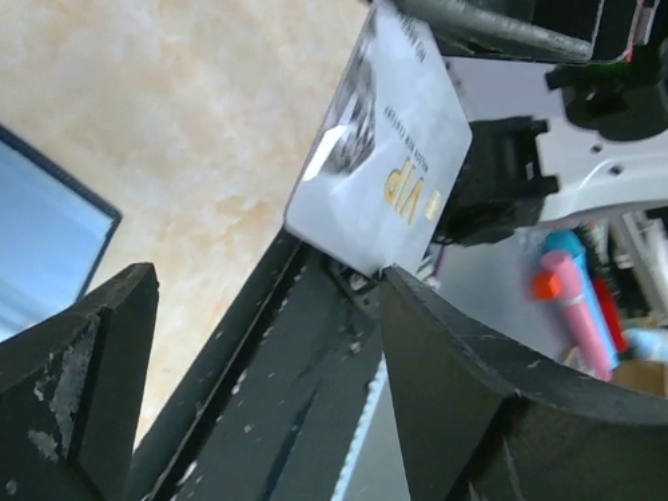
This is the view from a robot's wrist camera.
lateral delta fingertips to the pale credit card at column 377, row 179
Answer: The left/right gap between the gripper fingers and the pale credit card measures 25 millimetres to the right.
